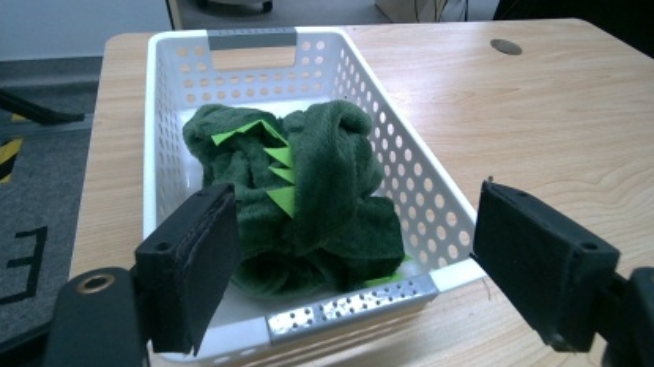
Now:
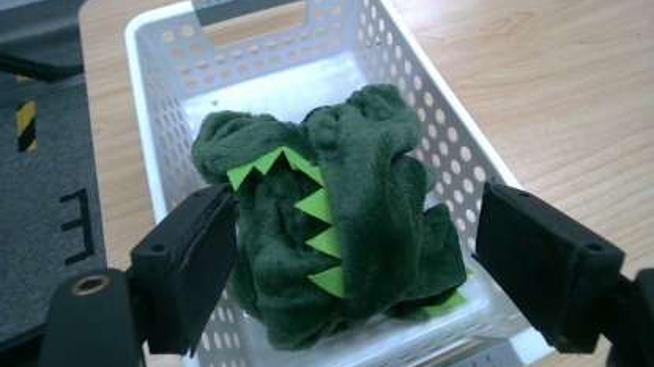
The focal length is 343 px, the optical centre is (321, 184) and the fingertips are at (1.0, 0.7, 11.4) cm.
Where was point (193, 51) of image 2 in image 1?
[198, 69]
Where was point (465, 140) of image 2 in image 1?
[416, 155]
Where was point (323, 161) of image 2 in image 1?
[291, 137]
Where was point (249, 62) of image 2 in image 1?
[243, 88]
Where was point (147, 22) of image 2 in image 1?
[167, 38]
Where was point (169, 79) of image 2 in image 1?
[174, 88]
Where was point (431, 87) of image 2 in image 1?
[385, 108]
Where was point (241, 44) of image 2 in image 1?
[239, 72]
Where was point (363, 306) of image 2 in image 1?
[307, 222]
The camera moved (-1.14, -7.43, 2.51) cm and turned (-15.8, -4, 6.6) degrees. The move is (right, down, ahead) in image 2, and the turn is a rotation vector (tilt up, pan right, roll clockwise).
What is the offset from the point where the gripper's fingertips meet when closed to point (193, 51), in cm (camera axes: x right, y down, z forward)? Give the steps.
In image 1: (198, 69)
Lens distortion: small
Without the rotation = (198, 69) rotated by (15.8, 4, -6.6) degrees = (190, -29)
Parallax in y = -29 − 51 = -80 px
Pixels from centre = -29 − 184 = -213 px
Depth = (focal length × move down − pixels from centre × move ahead) ÷ parallax = (343 × (-7.43) − (-213) × 2.51) ÷ (-80) = (-2548.49 − (-534.63)) ÷ (-80) = -2013.86 ÷ (-80) = 25.2 cm
Right of the camera ≈ -9.5 cm
Down from the camera ≈ -9.9 cm
Offset = (right, down, depth) − fingertips = (-9.5, -9.9, 25.2) − (1.0, 0.7, 11.4) = (-10.5, -10.6, 13.8) cm
Would closing now pinch that exact spot? no
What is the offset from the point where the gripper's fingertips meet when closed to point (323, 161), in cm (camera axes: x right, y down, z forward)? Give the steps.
In image 1: (291, 137)
Lens distortion: small
Without the rotation = (291, 137) rotated by (15.8, 4, -6.6) degrees = (302, 38)
Parallax in y = 38 − 161 = -123 px
Pixels from centre = 38 − 184 = -146 px
Depth = (focal length × move down − pixels from centre × move ahead) ÷ parallax = (343 × (-7.43) − (-146) × 2.51) ÷ (-123) = (-2548.49 − (-366.46)) ÷ (-123) = -2182.03 ÷ (-123) = 17.7 cm
Right of the camera = (x − centre x) × depth ÷ focal length = (323 − 321) × 17.7 ÷ 343 = 0.1 cm
Down from the camera = (y − centre y) × depth ÷ focal length = (161 − 184) × 17.7 ÷ 343 = -1.2 cm
Offset = (right, down, depth) − fingertips = (0.1, -1.2, 17.7) − (1.0, 0.7, 11.4) = (-0.9, -1.9, 6.3) cm
Would closing now pinch that exact spot? no
